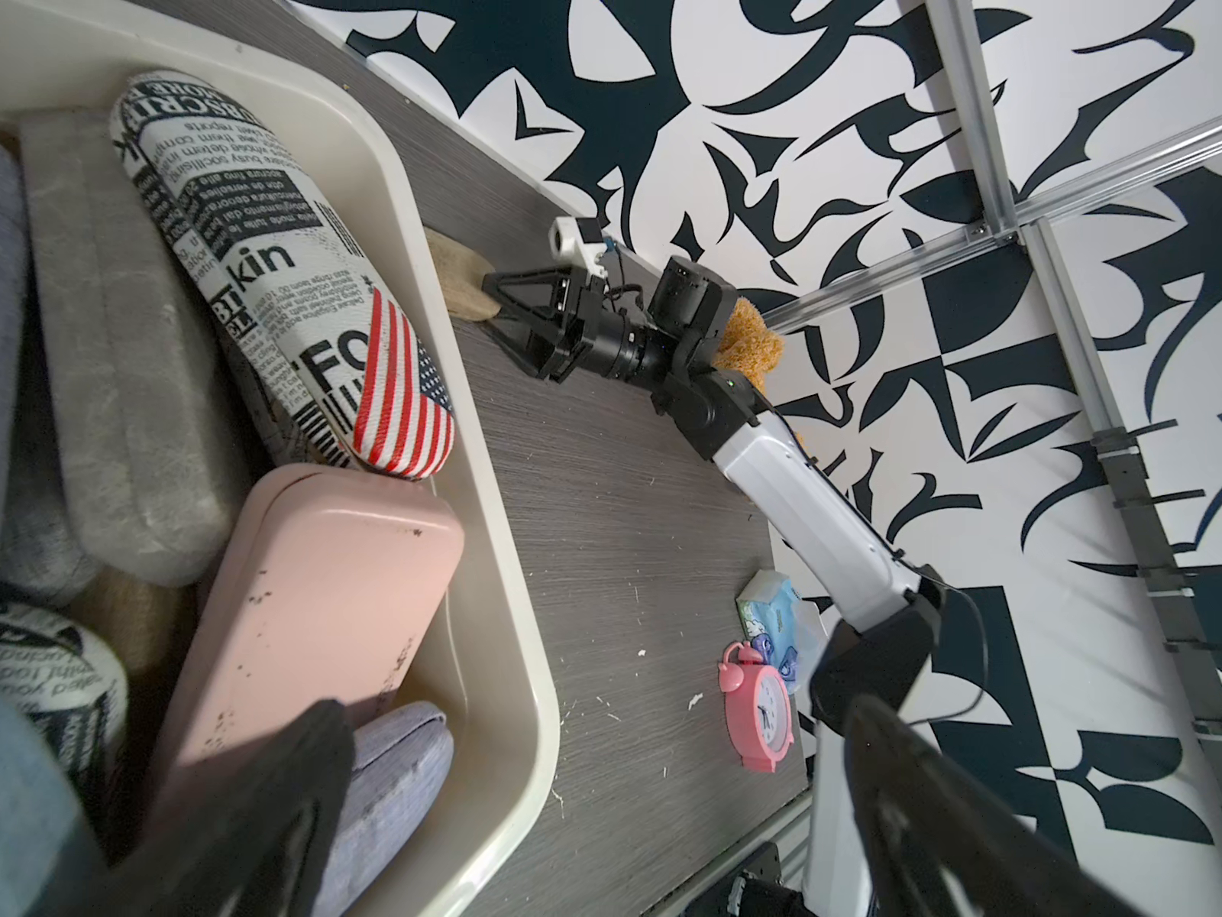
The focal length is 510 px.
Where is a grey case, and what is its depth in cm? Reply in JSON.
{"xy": [130, 380], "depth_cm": 15.7}
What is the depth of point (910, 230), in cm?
79.3
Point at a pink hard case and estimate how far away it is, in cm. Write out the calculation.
Position in the image: (313, 605)
Edge pixels: (199, 623), (390, 701)
Span in the image = √((390 − 199)² + (701 − 623)²) = 206 px
True span ≈ 7.3 cm
Depth = focal length × true span ÷ span in the image = 510 × 7.3 ÷ 206 = 18.1 cm
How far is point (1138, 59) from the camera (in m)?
0.541
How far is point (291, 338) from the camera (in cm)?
18.1
